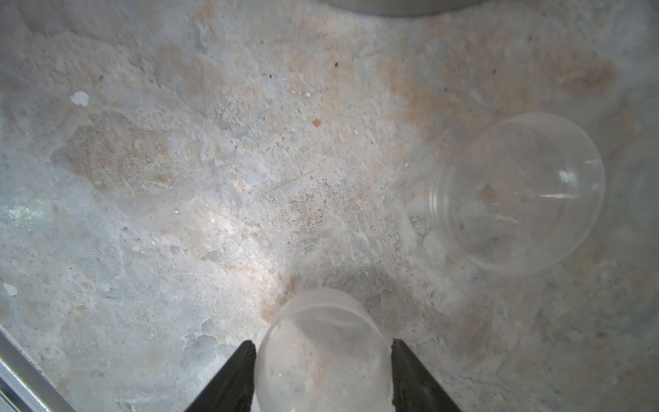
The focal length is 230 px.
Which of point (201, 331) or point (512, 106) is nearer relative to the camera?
point (512, 106)

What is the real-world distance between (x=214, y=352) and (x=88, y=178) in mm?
110

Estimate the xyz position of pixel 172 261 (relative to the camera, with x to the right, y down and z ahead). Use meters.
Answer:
(-0.079, 0.022, 0.125)

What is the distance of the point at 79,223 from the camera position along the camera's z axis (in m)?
0.125

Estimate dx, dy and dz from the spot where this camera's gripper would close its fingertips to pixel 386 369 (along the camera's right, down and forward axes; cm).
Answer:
(2.7, 0.6, -0.2)

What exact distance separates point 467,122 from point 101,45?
7.03 inches

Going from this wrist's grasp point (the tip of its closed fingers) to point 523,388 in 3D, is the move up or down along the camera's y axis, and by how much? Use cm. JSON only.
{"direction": "down", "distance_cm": 3.5}

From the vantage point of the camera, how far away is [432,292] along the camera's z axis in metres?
0.120

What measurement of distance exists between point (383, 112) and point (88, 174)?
0.154 meters

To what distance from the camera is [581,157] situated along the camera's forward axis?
10.8 centimetres

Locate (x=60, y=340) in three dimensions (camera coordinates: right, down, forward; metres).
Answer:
(-0.153, 0.067, 0.136)

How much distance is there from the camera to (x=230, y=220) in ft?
0.395

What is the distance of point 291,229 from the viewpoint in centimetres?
11.9

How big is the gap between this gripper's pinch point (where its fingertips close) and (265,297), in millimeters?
44

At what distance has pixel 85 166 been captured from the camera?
0.120 metres

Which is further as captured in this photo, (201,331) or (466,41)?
(201,331)

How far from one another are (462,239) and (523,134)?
0.173ft

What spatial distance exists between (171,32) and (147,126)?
0.043 m

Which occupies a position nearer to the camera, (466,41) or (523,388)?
(466,41)

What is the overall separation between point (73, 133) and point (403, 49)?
6.59 inches

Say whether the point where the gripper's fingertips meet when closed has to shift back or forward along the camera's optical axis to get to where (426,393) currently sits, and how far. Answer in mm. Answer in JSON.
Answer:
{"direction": "back", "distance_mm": 30}

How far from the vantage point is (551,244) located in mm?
114

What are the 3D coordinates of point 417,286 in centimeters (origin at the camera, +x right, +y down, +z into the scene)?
(5.1, 3.3, 12.0)

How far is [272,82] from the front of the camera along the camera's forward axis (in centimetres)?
11.0

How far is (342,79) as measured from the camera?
108 millimetres
